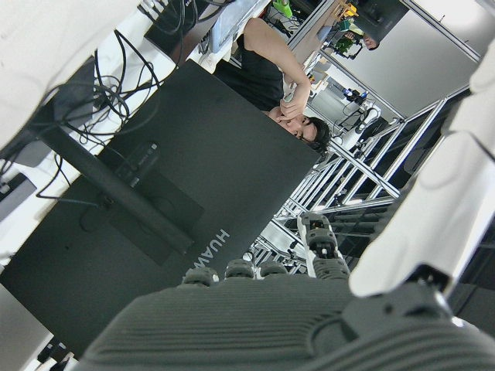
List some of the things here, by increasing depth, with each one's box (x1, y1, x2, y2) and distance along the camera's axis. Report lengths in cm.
1. black cable: [0, 147, 22, 184], 55.0 cm
2. black computer monitor: [0, 62, 319, 355], 63.2 cm

